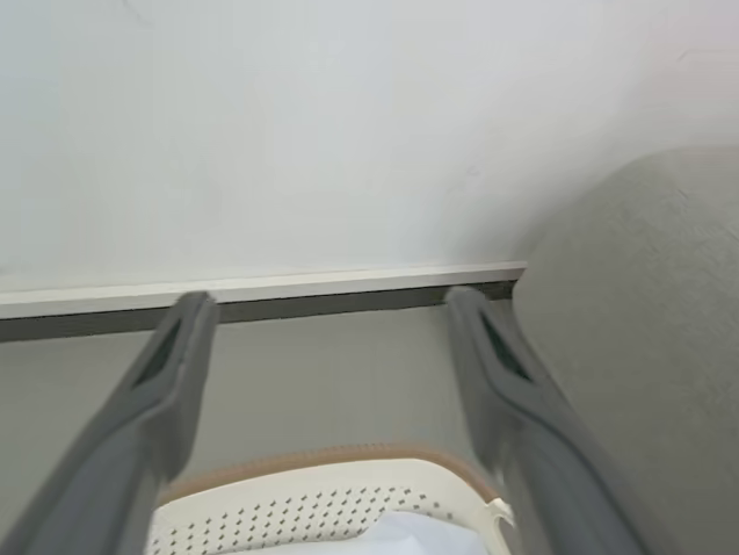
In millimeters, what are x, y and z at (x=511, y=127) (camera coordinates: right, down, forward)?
(155, -167, 636)

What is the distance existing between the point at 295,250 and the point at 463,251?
23.8 centimetres

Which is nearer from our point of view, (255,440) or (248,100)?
(248,100)

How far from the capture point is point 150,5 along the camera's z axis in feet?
1.35

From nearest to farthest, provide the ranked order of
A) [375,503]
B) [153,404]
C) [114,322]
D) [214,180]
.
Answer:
[153,404], [375,503], [214,180], [114,322]

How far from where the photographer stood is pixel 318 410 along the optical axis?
63.7 cm

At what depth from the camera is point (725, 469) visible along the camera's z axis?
45.5cm

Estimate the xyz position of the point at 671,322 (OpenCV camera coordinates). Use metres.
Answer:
(0.252, 0.037, 0.495)

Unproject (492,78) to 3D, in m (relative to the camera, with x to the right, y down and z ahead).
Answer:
(0.124, -0.203, 0.581)

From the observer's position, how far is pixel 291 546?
0.48 metres

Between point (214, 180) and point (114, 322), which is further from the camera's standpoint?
point (114, 322)

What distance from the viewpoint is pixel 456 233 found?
73.5 centimetres

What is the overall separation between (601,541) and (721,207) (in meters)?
0.52

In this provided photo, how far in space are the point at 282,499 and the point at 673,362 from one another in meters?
0.34

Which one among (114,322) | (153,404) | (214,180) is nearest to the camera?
(153,404)

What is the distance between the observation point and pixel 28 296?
1.812 feet

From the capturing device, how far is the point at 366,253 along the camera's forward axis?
701 mm

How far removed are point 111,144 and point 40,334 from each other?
253 millimetres

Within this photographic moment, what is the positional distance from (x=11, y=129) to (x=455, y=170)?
17.68 inches

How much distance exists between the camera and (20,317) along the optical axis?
56.9 cm

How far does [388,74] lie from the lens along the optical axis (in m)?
0.53

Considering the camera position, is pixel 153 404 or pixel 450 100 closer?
pixel 153 404

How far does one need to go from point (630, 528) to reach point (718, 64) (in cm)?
77.7
